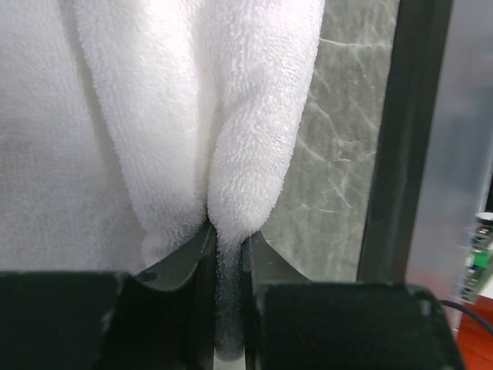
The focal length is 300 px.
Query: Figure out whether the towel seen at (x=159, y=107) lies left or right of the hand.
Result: left
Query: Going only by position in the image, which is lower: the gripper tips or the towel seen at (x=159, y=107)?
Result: the gripper tips
